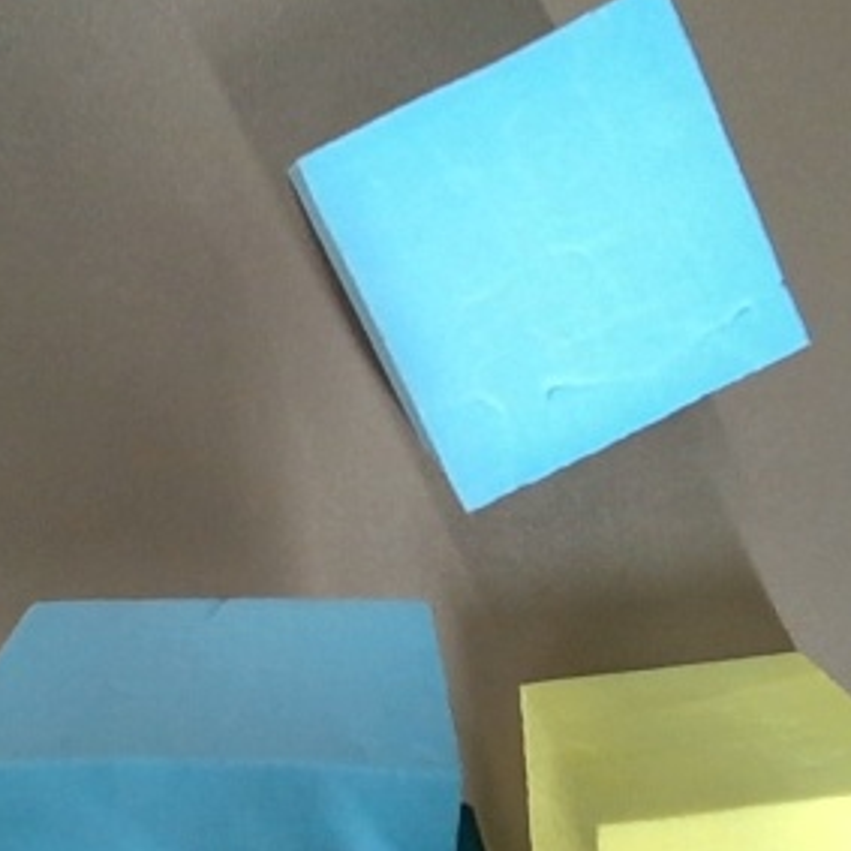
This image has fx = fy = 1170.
1. Judging by the image, how wide do you think the light blue block at (548, 245) is (meters)? Answer in JSON.
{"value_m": 0.060}
2. How much distance separates the camera from the light blue block at (548, 245) (meters)? Answer in JSON.
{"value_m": 0.176}
